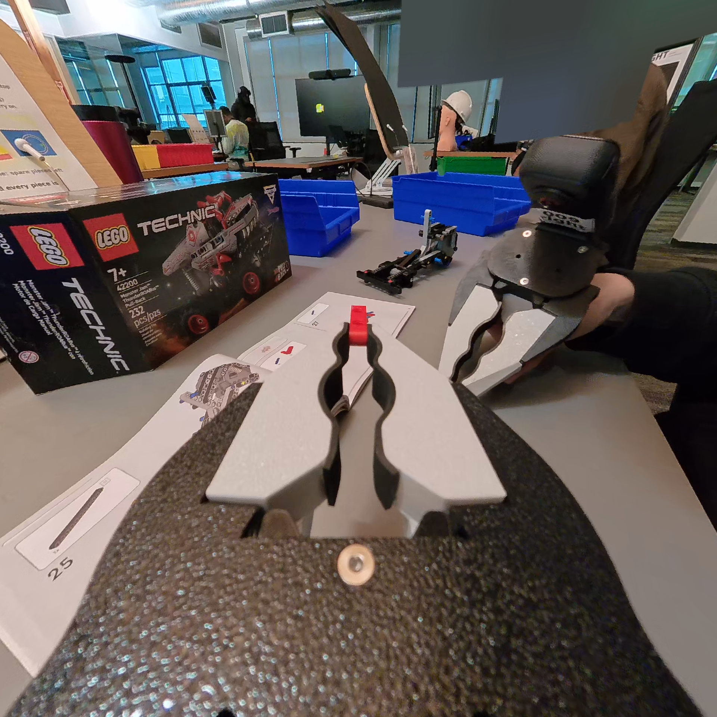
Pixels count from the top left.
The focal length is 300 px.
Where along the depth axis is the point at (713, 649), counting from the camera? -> The depth is 12.8 centimeters.
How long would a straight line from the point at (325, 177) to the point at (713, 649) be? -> I get 394.4 centimeters.
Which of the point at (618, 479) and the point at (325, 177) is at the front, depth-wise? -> The point at (618, 479) is closer.
